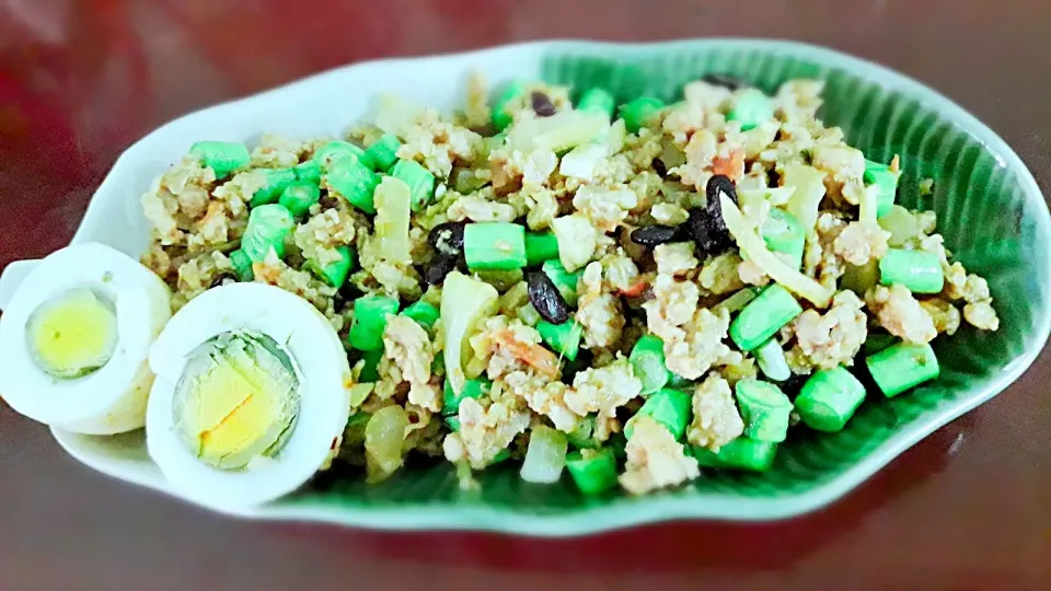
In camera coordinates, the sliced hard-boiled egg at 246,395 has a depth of 0.247 m.
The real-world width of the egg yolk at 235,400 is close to 0.024 m.
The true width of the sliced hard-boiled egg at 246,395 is 0.041 m.
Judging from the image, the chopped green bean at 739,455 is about 0.017 m long.
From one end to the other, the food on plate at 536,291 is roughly 0.169 m.
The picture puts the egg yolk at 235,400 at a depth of 0.247 m.
